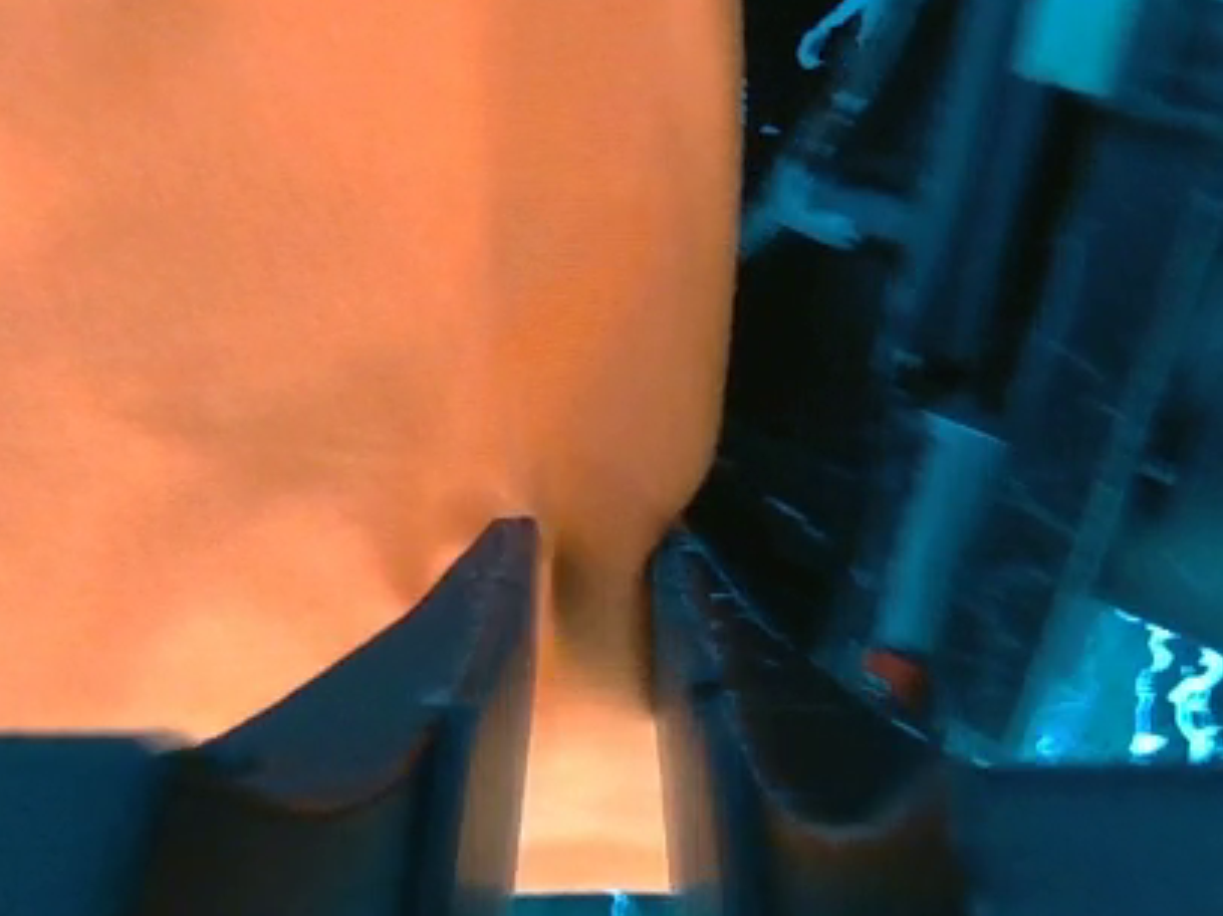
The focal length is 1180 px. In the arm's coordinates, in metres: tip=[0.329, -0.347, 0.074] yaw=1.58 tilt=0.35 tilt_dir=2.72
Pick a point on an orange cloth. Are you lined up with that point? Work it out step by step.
Orange cloth: at (191, 73)
Spot straight below the gripper: (591, 548)
Offset right in the image ≈ -0.048 m
Offset up in the image ≈ 0.050 m
Image right, in the arm's axes = (cos(yaw), sin(yaw)) = (cos(1.58), sin(1.58)) = (-0.009, 1.000)
Image up, in the arm's axes = (-sin(yaw), cos(yaw)) = (-1.000, -0.009)
Move = offset right × image right + offset up × image up = -0.048 × (-0.009, 1.000) + 0.050 × (-1.000, -0.009) = (-0.050, -0.048) m
New position = tip + move = (0.329, -0.347) + (-0.050, -0.048) = (0.279, -0.395) m
Length of the move = √((-0.050)² + (-0.048)²) = 0.069 m
Lined up (within 0.02 m)? 0.069 ≥ 0.02, so no
